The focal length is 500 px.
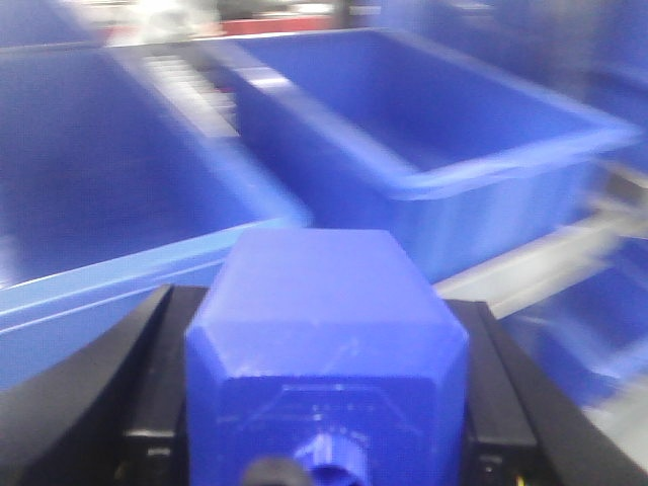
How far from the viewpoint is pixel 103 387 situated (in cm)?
7.3

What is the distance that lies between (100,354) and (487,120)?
765mm

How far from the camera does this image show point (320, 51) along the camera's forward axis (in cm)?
88.7

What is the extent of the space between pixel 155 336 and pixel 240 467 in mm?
34

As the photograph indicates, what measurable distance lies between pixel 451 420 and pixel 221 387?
0.113 ft

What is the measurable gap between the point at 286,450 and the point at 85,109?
2.296 ft

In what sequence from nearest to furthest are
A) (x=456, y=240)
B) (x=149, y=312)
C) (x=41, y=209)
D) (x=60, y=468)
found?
1. (x=60, y=468)
2. (x=149, y=312)
3. (x=456, y=240)
4. (x=41, y=209)

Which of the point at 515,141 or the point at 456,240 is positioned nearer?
the point at 456,240

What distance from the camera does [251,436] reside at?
0.072 meters

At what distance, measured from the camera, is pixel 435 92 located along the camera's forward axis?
2.773 ft

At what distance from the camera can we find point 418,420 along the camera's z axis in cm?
7.2

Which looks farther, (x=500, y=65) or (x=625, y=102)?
(x=500, y=65)

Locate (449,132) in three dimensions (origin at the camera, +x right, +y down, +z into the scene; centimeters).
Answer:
(22.7, -14.9, 83.0)

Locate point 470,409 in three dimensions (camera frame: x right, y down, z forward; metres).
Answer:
(0.025, 0.030, 0.080)

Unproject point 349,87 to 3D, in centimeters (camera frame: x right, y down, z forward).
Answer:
(7.0, -25.2, 93.5)

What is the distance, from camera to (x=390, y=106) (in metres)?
0.939

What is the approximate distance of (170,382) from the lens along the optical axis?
8.6 centimetres

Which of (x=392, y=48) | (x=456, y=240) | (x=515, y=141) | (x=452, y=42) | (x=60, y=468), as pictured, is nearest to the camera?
(x=60, y=468)

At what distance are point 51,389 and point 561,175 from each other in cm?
62.8

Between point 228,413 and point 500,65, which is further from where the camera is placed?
point 500,65

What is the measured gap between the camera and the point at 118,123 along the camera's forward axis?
0.687 m

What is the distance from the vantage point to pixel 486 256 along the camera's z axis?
61.6cm
